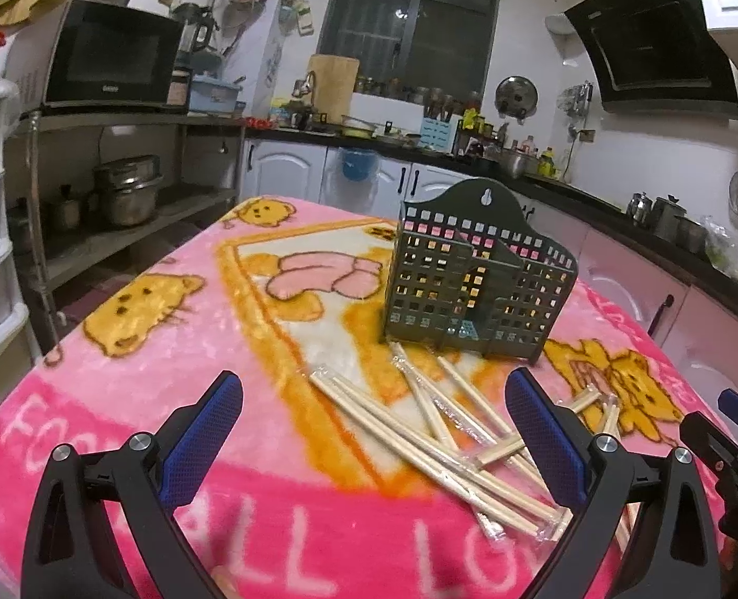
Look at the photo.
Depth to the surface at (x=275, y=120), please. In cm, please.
171.6 centimeters.
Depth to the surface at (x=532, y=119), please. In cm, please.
169.9 centimeters.
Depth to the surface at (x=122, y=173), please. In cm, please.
67.9 centimeters.
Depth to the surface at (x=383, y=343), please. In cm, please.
30.0 centimeters.
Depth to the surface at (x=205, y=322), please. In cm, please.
27.1 centimeters.
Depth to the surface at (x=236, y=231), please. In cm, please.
49.4 centimeters.
